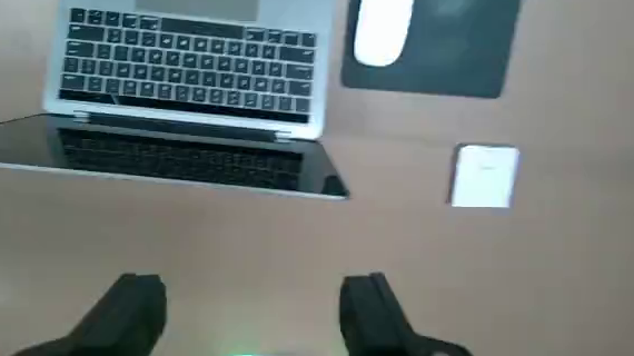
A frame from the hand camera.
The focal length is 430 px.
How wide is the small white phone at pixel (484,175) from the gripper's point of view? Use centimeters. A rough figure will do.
8 centimeters.

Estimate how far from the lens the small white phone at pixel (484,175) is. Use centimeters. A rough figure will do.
56 centimeters.

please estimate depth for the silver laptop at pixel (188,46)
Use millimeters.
474 millimeters.

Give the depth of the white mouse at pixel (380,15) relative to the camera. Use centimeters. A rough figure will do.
50 centimeters.

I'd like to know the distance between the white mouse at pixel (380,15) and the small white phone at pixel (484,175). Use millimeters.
252 millimeters.

